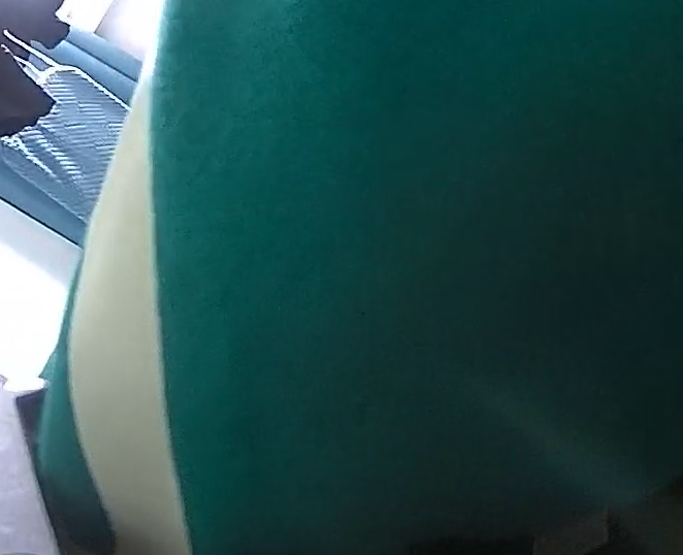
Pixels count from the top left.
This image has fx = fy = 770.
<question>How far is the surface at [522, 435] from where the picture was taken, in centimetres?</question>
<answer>Its depth is about 7 cm.</answer>
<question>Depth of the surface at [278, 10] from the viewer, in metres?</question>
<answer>It's about 0.06 m away.</answer>
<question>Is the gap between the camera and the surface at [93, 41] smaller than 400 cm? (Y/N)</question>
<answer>Y</answer>
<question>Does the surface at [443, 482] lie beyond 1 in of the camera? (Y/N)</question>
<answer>Y</answer>
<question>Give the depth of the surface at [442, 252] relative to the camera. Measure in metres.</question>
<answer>Around 0.06 m.</answer>
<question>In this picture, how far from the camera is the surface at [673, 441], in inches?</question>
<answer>Looks like 3 in.</answer>
